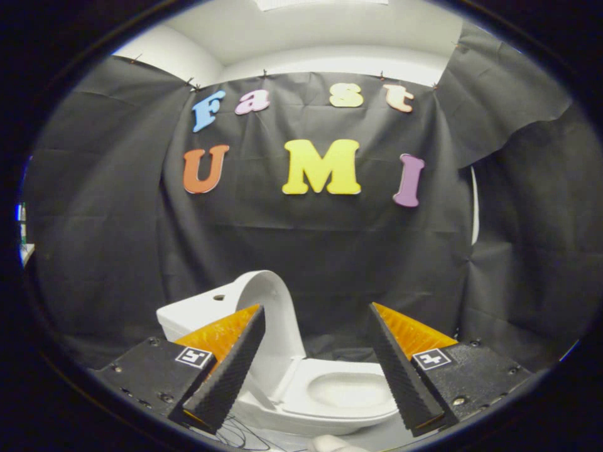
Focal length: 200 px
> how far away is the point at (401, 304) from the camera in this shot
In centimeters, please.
97.4 centimeters
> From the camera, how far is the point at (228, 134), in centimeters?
107.6 centimeters
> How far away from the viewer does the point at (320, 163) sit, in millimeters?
1009 millimeters
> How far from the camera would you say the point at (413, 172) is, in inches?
36.4 inches
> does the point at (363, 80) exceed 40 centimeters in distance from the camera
yes
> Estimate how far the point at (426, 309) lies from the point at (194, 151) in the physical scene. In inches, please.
71.1 inches
